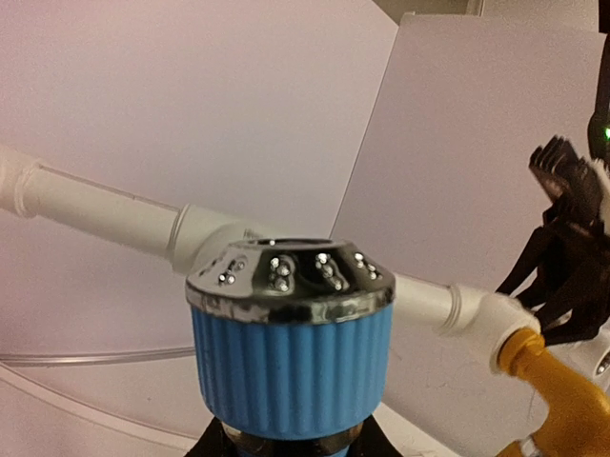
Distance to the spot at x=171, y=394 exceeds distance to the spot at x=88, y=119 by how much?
0.088 m
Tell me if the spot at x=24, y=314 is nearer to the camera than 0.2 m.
no
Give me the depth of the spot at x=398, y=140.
0.765 m
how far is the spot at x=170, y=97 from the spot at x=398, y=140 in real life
0.541 m
